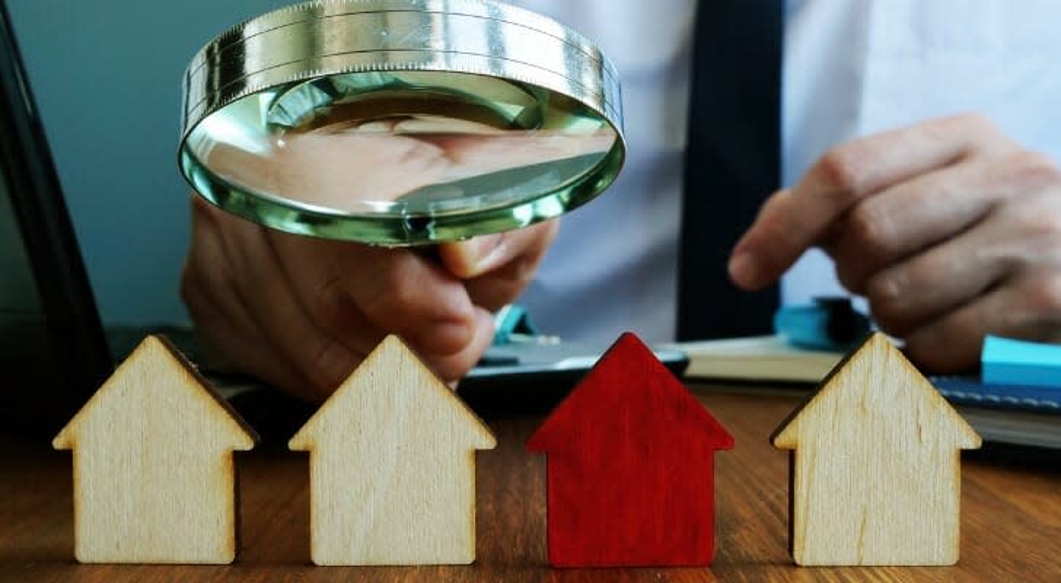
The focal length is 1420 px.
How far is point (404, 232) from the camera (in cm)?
30.2
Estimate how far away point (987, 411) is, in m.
0.321
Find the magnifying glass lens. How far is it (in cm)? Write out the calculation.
Position in the image: (401, 142)
Endpoints: (188, 145), (614, 142)
Span in the image = √((614 - 188)² + (145 - 142)²) = 426 px
Real span ≈ 8.0 cm
Distance = focal length · real span / span in the image = 1420 · 8.0 / 426 = 26.7 cm
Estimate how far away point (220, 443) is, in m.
0.258
